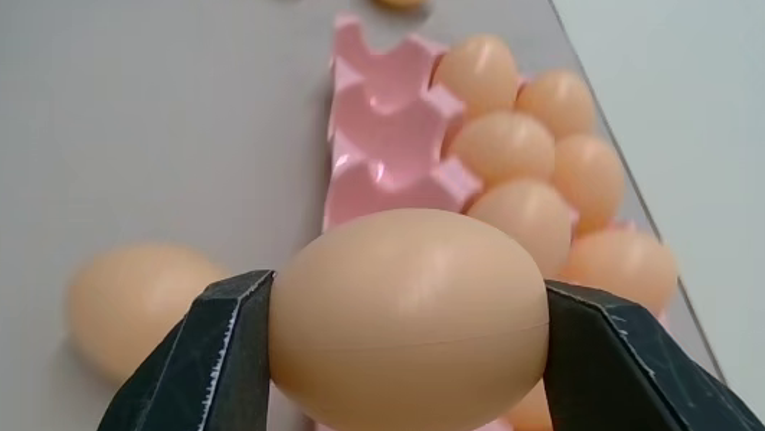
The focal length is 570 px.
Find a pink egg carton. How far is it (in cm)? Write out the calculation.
Position in the image: (391, 118)
Edge pixels: (328, 122), (455, 129)
Apparent size = √((455 - 328)² + (129 - 122)²) = 127 px
Real size ≈ 5.4 cm
Depth = focal length · real size / apparent size = 570 · 5.4 / 127 = 24.2 cm
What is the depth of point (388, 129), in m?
0.238
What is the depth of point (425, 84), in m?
0.263
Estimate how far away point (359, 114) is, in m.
0.232
